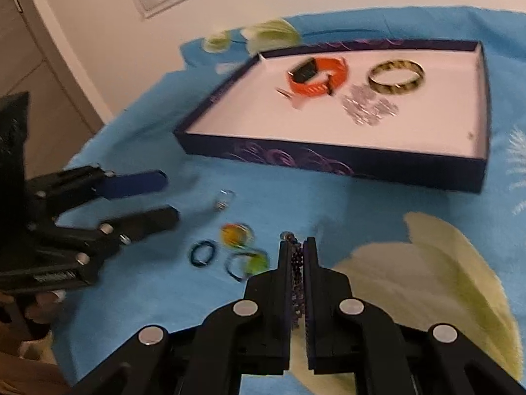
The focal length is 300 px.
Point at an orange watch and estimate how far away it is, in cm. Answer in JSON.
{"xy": [299, 78], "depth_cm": 33.7}
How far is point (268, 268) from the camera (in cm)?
18.9
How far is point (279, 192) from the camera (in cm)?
23.6
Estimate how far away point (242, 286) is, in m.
0.18
